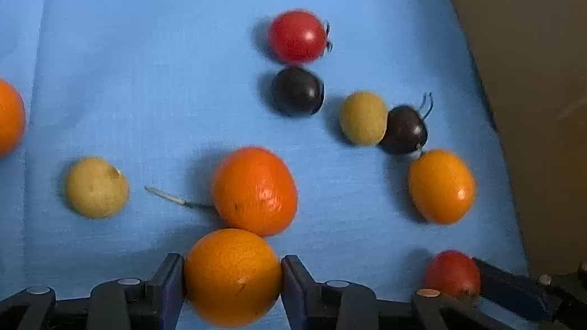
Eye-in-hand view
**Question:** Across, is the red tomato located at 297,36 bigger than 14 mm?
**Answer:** Yep.

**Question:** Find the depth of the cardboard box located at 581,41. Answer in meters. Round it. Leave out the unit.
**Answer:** 0.17

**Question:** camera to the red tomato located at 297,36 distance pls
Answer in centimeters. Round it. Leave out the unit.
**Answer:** 21

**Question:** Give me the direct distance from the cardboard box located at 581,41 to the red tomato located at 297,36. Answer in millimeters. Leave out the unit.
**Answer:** 173

